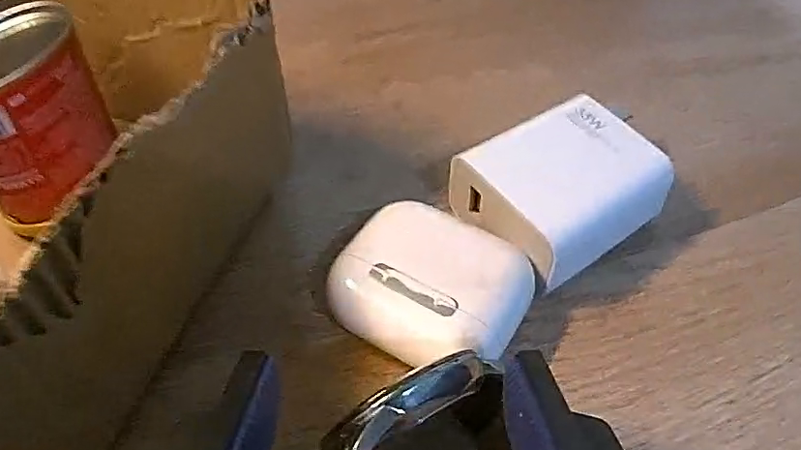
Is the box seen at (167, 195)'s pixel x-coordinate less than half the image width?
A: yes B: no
A: yes
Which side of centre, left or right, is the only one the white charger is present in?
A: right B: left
A: right
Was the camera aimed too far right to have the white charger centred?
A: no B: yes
A: no
